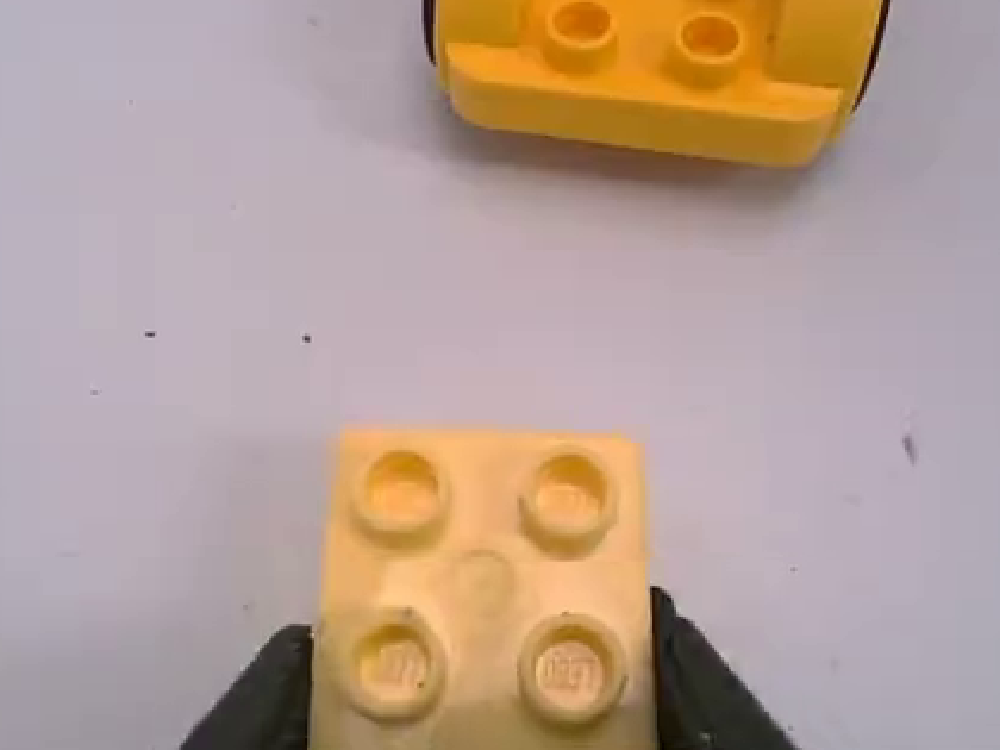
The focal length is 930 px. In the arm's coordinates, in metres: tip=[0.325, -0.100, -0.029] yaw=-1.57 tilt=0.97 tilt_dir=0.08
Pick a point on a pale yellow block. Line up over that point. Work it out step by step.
Pale yellow block: pixel (484, 663)
Going straight down, the gripper lands at: (484, 675)
Offset right in the image ≈ 0.001 m
Offset up in the image ≈ -0.001 m
Image right, in the arm's axes = (cos(yaw), sin(yaw)) = (cos(-1.57), sin(-1.57)) = (0.001, -1.000)
Image up, in the arm's axes = (-sin(yaw), cos(yaw)) = (1.000, 0.001)
Move = offset right × image right + offset up × image up = 0.001 × (0.001, -1.000) + (-0.001) × (1.000, 0.001) = (-0.001, -0.001) m
Goal = tip + move = (0.325, -0.100) + (-0.001, -0.001) = (0.324, -0.101) m
Distance to move = √((-0.001)² + (-0.001)²) = 0.001 m
Lined up to begin with (within 0.02 m)? 0.001 < 0.02, so yes
